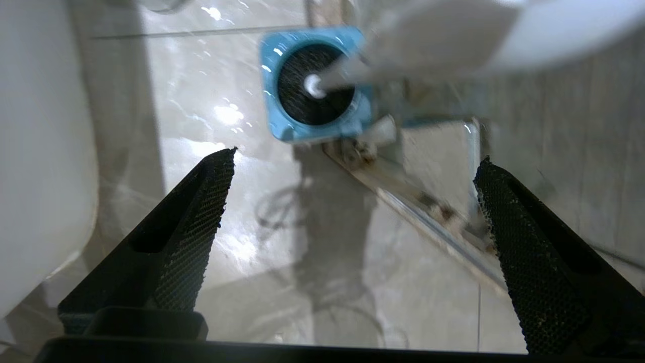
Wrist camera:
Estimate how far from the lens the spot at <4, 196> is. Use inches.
roughly 12.6 inches
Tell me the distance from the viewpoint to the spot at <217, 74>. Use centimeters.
roughly 45.9 centimeters
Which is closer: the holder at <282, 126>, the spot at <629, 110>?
the holder at <282, 126>
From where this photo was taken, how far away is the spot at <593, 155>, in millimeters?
roughly 553 millimeters
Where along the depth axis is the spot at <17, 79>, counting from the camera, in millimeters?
roughly 335 millimeters
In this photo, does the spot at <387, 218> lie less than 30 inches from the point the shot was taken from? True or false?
true
